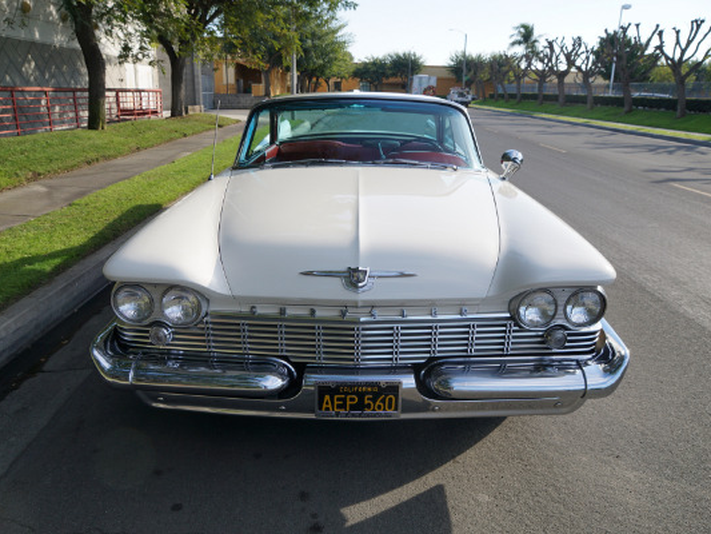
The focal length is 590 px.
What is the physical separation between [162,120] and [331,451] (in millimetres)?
18902

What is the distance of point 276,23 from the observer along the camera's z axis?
1729cm

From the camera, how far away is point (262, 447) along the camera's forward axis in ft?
8.95

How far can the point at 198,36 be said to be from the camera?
15839 mm

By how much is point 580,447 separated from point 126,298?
2.15m

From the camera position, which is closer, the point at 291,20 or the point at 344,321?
the point at 344,321

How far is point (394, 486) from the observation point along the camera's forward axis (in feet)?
8.12

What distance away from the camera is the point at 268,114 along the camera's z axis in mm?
4206

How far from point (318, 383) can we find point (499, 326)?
0.78m

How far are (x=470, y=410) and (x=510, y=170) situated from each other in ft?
6.95

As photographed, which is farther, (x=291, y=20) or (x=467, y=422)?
(x=291, y=20)

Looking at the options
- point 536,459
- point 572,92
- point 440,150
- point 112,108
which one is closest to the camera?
point 536,459

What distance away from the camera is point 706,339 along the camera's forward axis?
396cm

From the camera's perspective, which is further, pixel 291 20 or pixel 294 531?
pixel 291 20

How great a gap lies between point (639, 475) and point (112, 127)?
16.3 metres

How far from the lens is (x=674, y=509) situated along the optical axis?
7.71 feet

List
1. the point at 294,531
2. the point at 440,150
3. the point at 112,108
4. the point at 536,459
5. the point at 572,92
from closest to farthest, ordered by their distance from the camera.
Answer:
the point at 294,531, the point at 536,459, the point at 440,150, the point at 112,108, the point at 572,92

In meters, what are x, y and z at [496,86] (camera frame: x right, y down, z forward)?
(17.43, -22.28, 73.02)

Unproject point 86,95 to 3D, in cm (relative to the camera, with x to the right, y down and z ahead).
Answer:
(-914, -582, 2008)

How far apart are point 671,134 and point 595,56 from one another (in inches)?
886

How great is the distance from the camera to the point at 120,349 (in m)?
2.59

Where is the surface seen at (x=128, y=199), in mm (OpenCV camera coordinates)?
(-2905, -863, 7583)

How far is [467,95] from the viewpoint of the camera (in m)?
56.2
